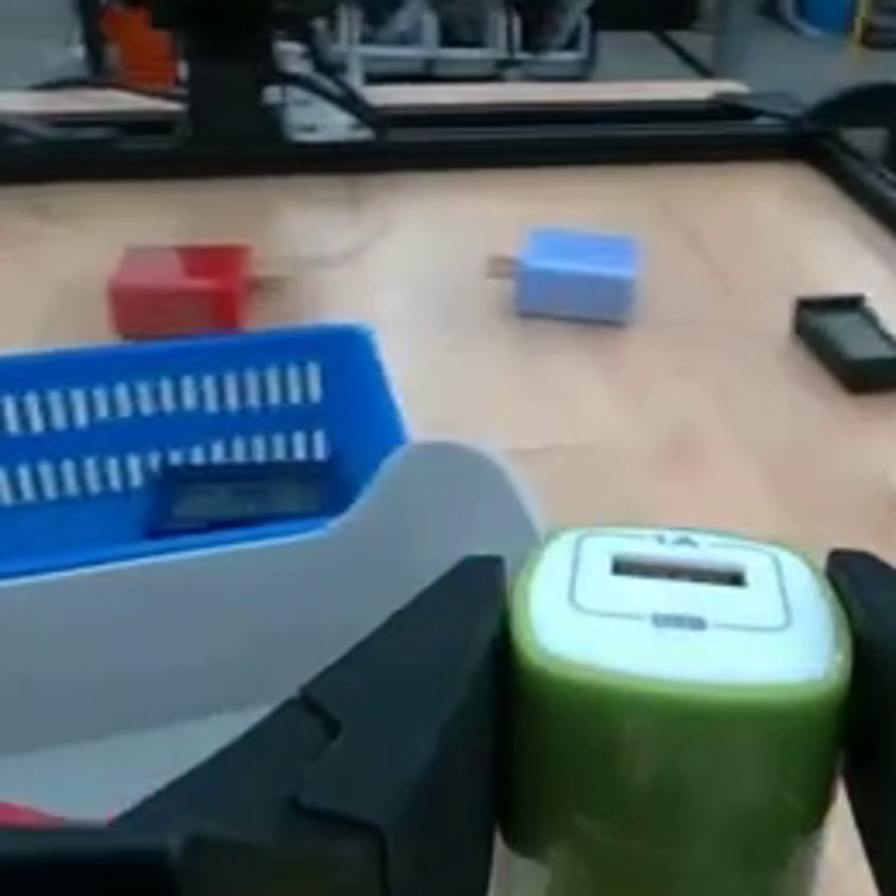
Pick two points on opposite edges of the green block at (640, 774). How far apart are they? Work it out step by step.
Actual size ≈ 2.6 cm
Edge pixels: (505, 766), (832, 786)
Size in the image = √((832 - 505)² + (786 - 766)²) = 328 px
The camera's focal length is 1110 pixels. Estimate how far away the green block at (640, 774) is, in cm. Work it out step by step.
Distance from the camera = focal length · actual size / size in the image = 1110 · 2.6 / 328 = 8.8 cm
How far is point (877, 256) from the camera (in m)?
0.584
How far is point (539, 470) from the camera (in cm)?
40.8
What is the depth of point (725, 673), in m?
0.084
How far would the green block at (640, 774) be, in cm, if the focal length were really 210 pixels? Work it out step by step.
Distance from the camera = focal length · actual size / size in the image = 210 · 2.6 / 328 = 1.7 cm
